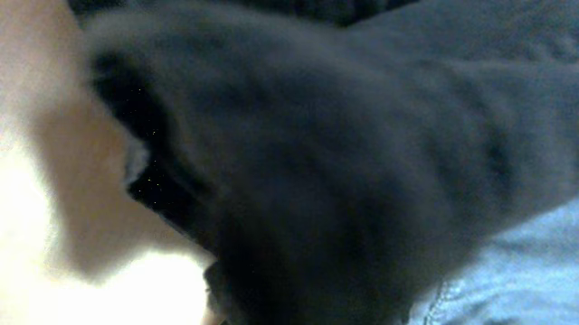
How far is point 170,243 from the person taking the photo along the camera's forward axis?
90mm

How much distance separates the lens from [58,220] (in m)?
0.08

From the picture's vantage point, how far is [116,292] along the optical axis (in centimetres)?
8.9

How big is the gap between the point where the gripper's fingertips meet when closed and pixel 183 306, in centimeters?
3.9

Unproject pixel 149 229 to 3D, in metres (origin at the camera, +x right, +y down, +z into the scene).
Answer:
(-0.042, 0.020, 0.086)

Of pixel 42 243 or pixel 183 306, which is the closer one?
pixel 42 243

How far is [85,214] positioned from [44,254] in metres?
0.01

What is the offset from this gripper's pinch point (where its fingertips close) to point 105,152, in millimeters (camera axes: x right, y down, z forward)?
(-46, -37, -21)

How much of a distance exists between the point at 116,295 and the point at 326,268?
0.07 meters

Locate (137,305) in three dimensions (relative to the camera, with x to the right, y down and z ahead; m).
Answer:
(-0.049, 0.045, 0.093)

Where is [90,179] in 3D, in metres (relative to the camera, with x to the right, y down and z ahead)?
(-0.053, 0.004, 0.076)

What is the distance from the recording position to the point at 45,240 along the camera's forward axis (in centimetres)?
7.7

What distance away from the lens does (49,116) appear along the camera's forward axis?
0.223ft

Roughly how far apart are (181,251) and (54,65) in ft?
0.20

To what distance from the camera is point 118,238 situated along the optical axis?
84mm

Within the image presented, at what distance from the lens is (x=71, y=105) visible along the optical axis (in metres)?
0.07

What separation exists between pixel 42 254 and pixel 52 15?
0.197ft

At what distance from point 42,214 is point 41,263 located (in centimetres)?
1.5

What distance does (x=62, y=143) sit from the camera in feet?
0.23

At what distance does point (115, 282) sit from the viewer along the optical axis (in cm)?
8.8

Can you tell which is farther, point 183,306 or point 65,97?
point 183,306
